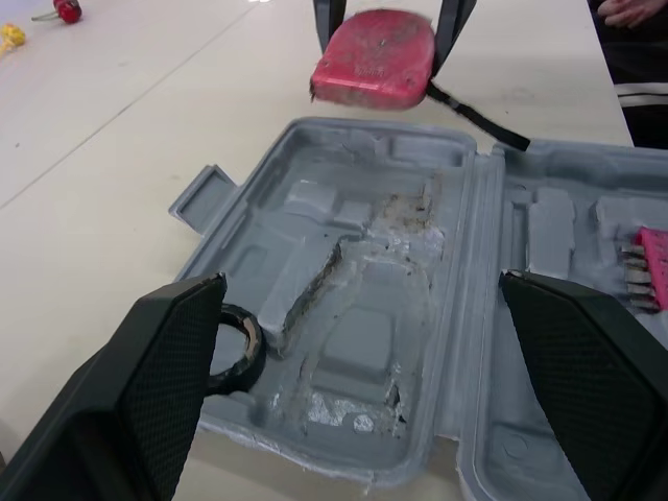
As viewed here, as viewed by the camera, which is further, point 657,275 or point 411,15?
point 411,15

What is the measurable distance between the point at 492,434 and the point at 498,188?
0.121 metres

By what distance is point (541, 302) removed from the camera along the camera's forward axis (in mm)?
83

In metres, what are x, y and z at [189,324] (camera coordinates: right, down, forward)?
(-0.027, 0.014, 0.078)

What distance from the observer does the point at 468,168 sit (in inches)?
8.98

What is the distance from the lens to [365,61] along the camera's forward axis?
0.694ft

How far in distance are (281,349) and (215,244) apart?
7.0cm

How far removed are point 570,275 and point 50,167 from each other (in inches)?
15.35

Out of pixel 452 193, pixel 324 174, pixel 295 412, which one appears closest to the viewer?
pixel 295 412

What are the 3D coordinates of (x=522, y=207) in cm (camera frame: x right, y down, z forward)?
(10.1, -2.4, 21.5)

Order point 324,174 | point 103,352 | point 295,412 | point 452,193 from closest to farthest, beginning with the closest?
1. point 103,352
2. point 295,412
3. point 452,193
4. point 324,174

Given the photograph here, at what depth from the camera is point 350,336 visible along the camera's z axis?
0.581 feet

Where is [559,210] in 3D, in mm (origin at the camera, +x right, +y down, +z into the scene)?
(112, -20, 200)

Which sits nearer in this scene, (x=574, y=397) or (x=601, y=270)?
(x=574, y=397)

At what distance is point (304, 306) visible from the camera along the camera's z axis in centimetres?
18.5

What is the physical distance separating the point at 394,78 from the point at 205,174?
114 millimetres

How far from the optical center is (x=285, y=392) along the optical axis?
167 millimetres

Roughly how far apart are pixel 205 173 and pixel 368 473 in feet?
0.569

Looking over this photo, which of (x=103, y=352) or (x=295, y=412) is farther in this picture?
(x=295, y=412)

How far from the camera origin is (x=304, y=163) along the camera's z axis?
284 millimetres

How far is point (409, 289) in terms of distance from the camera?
0.645ft

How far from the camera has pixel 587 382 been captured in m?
0.069

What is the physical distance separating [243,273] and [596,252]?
6.81 inches
